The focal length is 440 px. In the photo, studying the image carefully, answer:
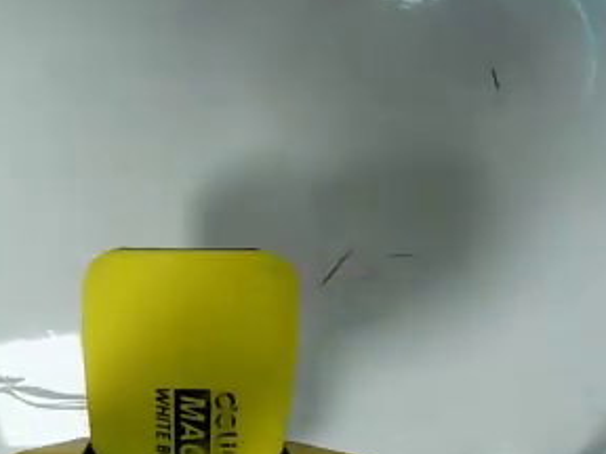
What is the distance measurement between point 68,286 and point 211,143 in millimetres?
82

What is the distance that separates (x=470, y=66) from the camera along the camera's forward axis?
0.202m

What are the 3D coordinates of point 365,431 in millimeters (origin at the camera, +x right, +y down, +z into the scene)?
(31, 89, 181)

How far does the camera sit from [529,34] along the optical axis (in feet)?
0.700

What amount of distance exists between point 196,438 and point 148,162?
0.375 feet

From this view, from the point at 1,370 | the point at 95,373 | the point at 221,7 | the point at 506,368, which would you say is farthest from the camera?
the point at 506,368

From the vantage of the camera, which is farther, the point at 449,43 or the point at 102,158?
the point at 449,43

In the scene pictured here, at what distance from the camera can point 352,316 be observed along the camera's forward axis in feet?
0.596

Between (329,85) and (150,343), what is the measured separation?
0.451 ft

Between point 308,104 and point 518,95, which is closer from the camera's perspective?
point 308,104

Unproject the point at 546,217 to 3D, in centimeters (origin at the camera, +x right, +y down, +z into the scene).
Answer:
(12.9, -0.7, 20.7)

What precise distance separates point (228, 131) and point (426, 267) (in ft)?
0.334

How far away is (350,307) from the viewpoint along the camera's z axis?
0.595 feet

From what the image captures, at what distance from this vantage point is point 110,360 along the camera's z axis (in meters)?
0.084

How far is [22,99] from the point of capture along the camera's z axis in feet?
0.515

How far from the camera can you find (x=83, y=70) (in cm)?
16.3

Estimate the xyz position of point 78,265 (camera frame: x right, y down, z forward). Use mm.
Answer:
(-88, 15, 159)

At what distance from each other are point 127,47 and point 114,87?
0.019 meters

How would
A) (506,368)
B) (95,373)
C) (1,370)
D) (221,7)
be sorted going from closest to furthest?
1. (95,373)
2. (1,370)
3. (221,7)
4. (506,368)

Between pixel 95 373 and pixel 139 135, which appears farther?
pixel 139 135

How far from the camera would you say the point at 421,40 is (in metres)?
0.196

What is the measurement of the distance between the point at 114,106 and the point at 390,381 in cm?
16.5

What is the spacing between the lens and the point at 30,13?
159 mm
